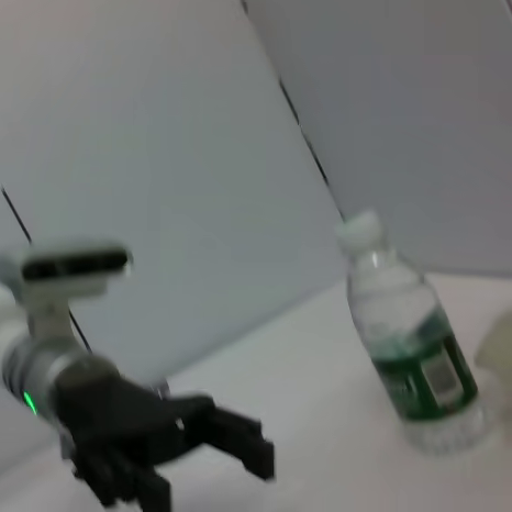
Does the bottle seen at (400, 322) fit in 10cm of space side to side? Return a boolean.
True
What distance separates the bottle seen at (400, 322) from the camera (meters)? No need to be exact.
0.45
